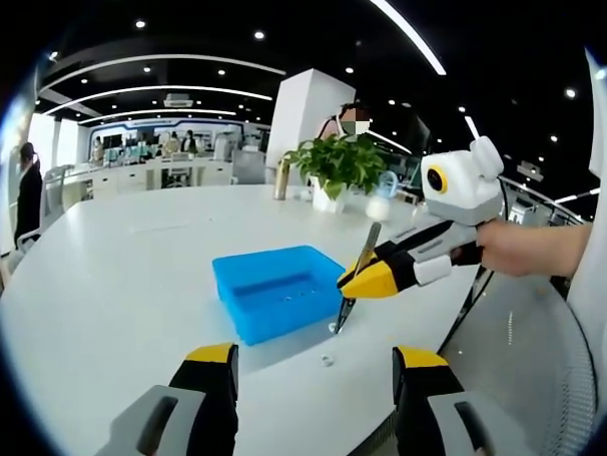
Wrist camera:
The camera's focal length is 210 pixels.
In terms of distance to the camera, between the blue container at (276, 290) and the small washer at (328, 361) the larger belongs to the blue container.
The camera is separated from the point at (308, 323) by 24.4 cm.
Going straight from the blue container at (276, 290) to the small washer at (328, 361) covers 13.8 cm.
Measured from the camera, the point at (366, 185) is 75.4 cm away.
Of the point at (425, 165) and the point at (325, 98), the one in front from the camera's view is the point at (425, 165).
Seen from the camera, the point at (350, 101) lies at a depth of 295.3 cm.
